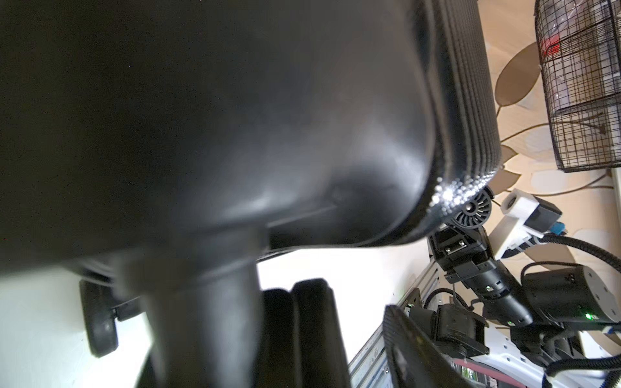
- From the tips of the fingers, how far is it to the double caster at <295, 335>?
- 37 mm
